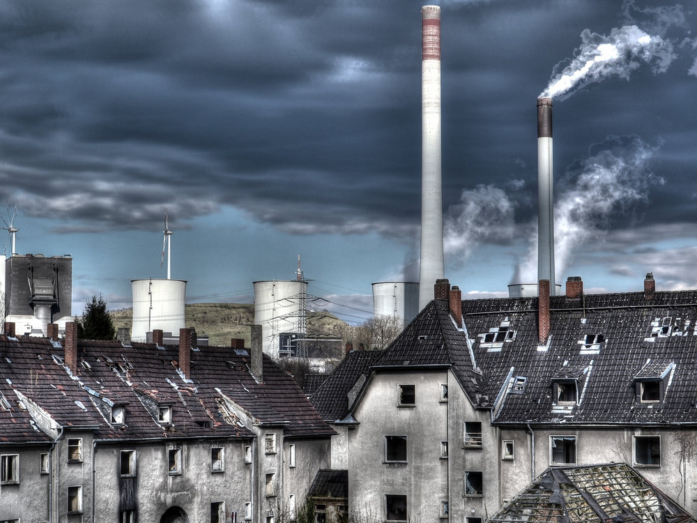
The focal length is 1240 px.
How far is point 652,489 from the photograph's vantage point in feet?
174

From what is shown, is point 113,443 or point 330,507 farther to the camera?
point 330,507

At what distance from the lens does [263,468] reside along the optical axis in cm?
6321

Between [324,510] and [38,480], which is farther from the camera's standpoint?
[324,510]

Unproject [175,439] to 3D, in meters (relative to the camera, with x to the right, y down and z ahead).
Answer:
(-8.05, 8.32, 58.00)

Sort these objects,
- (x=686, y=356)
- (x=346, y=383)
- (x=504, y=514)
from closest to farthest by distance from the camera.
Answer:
(x=504, y=514), (x=686, y=356), (x=346, y=383)

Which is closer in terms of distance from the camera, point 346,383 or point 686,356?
point 686,356

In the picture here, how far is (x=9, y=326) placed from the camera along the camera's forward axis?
62831 mm

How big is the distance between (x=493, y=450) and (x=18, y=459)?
70.3ft

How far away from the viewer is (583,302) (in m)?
61.8

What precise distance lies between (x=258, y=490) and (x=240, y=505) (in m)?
1.52

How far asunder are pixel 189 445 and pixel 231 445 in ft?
10.5

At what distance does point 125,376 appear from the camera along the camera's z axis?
60.4 m

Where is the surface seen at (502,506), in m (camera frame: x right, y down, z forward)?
(6.99, 11.10, 56.24)

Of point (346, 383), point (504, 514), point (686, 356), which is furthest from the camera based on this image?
point (346, 383)

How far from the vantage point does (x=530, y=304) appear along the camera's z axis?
207ft

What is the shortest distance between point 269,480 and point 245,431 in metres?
3.42

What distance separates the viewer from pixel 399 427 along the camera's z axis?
198ft

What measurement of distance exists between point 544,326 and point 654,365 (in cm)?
628

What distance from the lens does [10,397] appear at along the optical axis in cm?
5301

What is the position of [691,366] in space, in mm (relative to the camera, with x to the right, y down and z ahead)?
(15530, 4749, 56147)

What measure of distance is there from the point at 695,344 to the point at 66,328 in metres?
29.2

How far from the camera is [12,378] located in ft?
178
